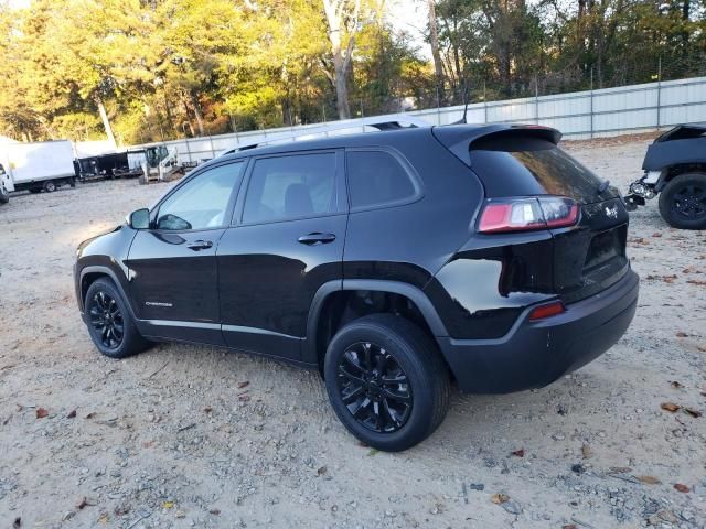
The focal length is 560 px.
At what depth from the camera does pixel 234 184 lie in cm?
390

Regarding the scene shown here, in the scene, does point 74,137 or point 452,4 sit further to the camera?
point 74,137

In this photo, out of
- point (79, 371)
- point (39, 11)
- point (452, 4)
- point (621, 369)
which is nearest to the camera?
point (621, 369)

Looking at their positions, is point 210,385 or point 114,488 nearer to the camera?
point 114,488

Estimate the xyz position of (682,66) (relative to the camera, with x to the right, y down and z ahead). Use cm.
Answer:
(1531, -921, 2583)

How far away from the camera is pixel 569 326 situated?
2.69m

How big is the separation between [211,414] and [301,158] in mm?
1871

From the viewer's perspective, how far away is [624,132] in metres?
25.0

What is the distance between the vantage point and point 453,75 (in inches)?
1368

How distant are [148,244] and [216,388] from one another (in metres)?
1.25

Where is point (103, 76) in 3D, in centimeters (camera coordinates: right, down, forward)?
(-1693, -1275, 3766)

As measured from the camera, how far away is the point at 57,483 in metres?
3.21

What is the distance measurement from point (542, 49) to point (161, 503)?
108ft

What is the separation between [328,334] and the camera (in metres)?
3.45

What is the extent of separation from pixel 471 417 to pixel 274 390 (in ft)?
4.81

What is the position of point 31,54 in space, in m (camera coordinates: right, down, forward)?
(-21.79, -14.24, 37.66)

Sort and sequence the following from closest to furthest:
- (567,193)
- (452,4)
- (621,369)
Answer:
(567,193) → (621,369) → (452,4)

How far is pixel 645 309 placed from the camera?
16.3 ft

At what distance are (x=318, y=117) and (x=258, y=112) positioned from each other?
4.32 m

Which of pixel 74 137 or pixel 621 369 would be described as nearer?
pixel 621 369

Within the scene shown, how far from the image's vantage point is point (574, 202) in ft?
9.37

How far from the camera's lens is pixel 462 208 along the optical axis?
279 centimetres

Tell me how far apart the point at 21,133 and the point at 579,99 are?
5719cm
